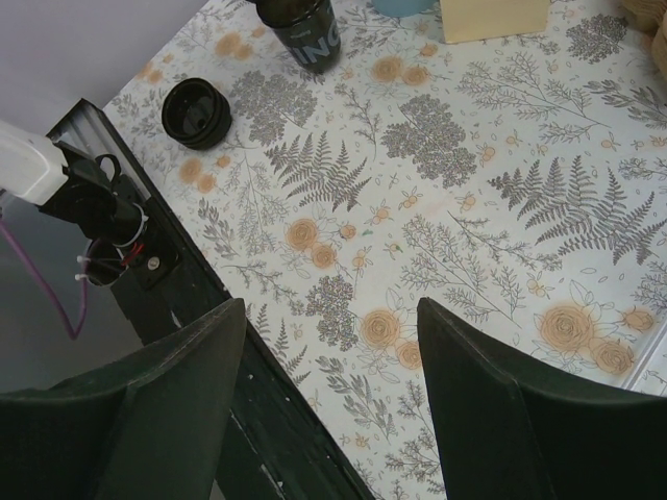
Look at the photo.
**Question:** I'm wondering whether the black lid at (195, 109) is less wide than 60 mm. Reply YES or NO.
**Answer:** NO

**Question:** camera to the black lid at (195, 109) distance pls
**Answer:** Looking through the camera, the black lid at (195, 109) is about 571 mm away.

